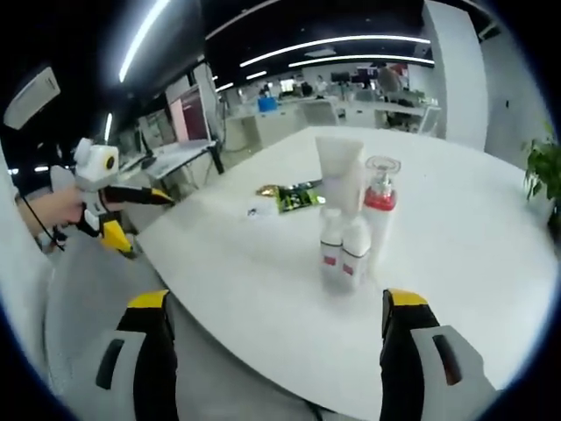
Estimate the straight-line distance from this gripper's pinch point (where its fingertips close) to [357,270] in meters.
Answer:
0.11

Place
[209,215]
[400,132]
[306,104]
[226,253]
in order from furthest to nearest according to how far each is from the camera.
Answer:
[306,104]
[400,132]
[209,215]
[226,253]

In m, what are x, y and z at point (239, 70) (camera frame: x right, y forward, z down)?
(-1.023, 3.944, -3.859)

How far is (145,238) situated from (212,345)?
412 millimetres

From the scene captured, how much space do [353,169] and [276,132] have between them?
2793 mm

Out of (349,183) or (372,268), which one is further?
(372,268)

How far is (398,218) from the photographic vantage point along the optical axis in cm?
32.2

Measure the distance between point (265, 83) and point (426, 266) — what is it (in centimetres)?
544.2

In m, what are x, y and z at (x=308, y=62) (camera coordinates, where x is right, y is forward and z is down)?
(0.839, 3.798, -4.035)

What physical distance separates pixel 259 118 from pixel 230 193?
2651 mm

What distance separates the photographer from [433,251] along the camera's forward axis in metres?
0.23

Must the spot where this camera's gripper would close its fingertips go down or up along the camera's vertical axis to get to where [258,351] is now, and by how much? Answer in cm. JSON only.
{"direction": "down", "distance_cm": 12.2}

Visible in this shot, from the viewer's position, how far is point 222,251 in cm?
35.6

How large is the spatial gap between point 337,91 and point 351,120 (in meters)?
2.80

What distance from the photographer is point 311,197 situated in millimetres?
442

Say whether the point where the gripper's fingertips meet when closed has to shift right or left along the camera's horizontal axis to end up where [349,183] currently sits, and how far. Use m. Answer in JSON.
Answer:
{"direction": "right", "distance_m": 0.074}

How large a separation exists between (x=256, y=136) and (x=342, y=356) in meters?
3.58

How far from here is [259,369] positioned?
0.541 feet

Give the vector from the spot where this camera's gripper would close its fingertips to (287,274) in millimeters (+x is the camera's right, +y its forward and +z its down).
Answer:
(6, 154, 45)

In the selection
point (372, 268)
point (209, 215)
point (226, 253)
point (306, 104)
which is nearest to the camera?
point (372, 268)

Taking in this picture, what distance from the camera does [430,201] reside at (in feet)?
1.09

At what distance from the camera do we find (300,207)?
16.62 inches

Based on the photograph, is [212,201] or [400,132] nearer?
[212,201]

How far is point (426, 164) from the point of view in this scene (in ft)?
1.56

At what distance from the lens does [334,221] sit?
0.20 m

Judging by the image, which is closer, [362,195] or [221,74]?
[362,195]

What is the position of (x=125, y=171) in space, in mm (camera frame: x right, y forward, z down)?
(-1281, 1162, -340)
